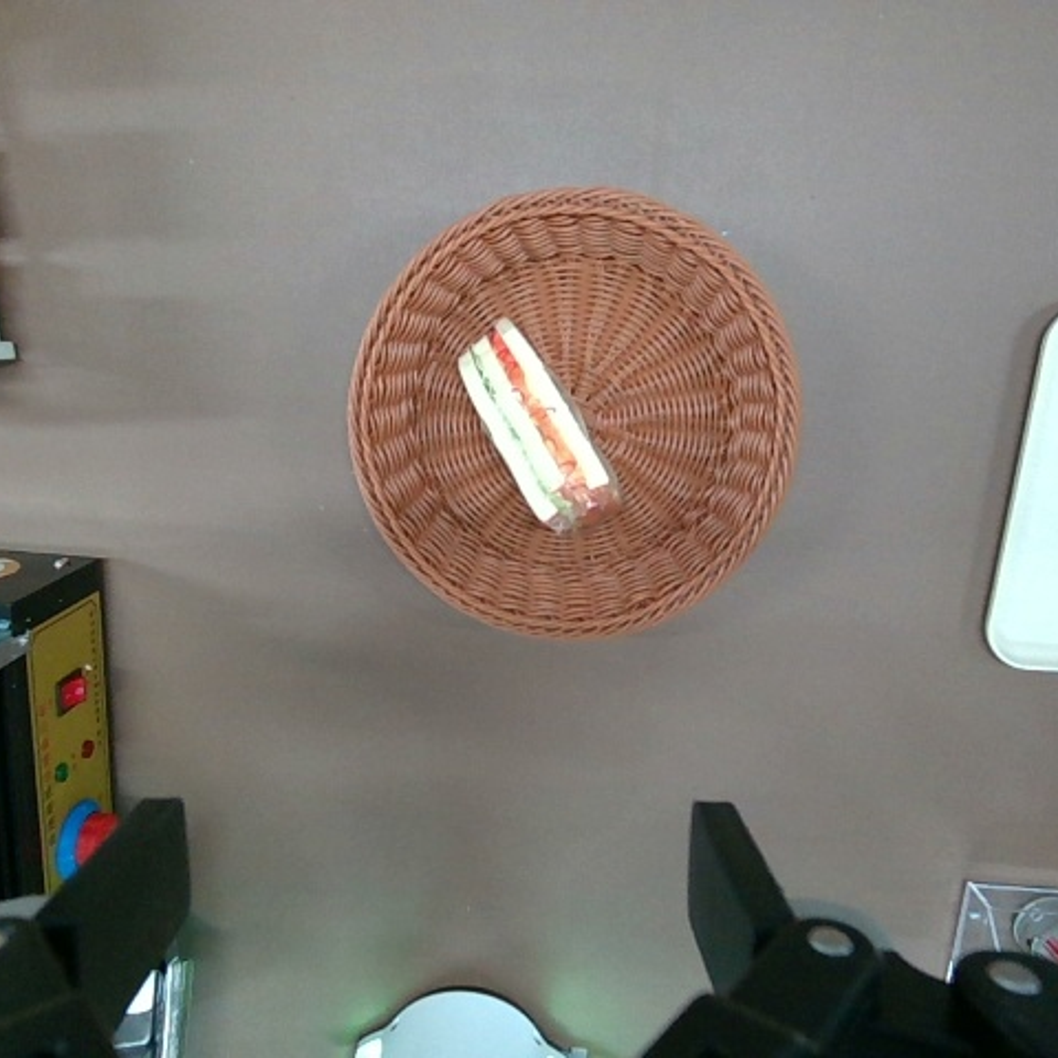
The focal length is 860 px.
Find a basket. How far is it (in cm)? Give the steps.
Position in the image: (679, 329)
Edges: (349, 412), (799, 412)
Apparent size = 799 - 349 = 450 px
True size ≈ 29.1 cm
Distance from the camera = focal length * true size / apparent size = 860 * 29.1 / 450 = 55.6 cm
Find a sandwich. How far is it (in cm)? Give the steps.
Position in the image: (538, 426)
Edges: (494, 447), (569, 405)
Apparent size = sqrt((569 - 494)^2 + (447 - 405)^2) = 86 px
True size ≈ 5.2 cm
Distance from the camera = focal length * true size / apparent size = 860 * 5.2 / 86 = 52.0 cm
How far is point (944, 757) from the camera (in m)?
0.659
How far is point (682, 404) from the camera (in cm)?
59.1
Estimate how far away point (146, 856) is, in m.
0.133
